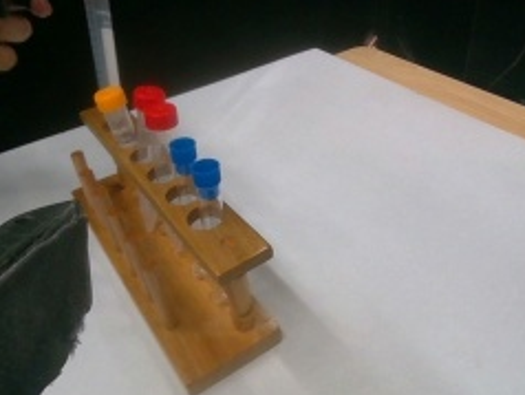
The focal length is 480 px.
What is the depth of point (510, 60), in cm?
149.6
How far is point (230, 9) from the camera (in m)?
1.381
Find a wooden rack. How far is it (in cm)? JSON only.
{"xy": [223, 340], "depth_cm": 30.1}
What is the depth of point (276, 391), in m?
0.288
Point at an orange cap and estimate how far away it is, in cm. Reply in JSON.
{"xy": [109, 95], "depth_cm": 34.5}
